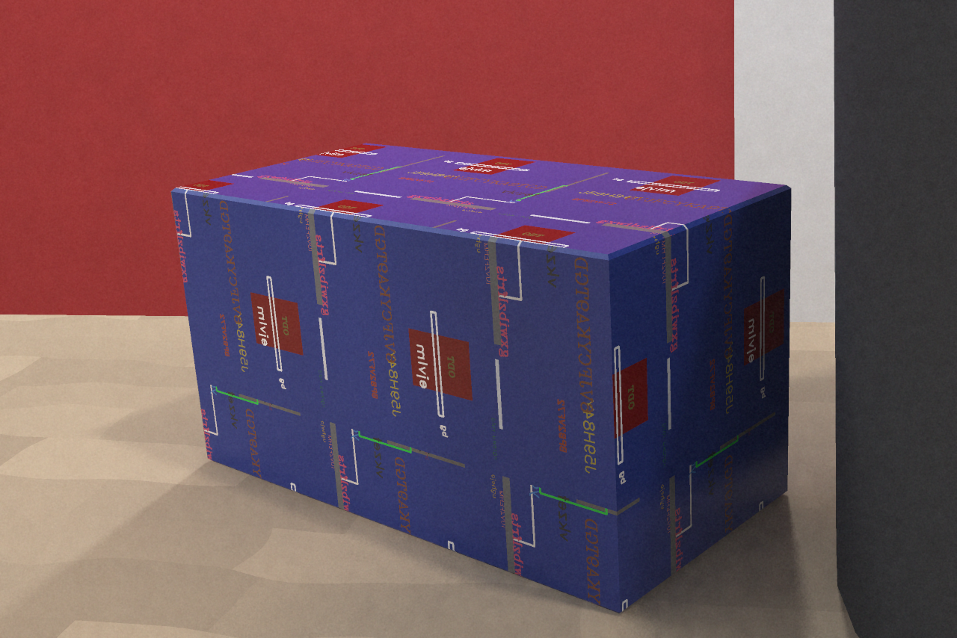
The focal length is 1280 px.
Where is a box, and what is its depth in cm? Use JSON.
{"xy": [499, 352], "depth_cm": 24.7}
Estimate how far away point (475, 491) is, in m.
0.262
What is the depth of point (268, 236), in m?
0.286
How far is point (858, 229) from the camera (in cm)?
21.0
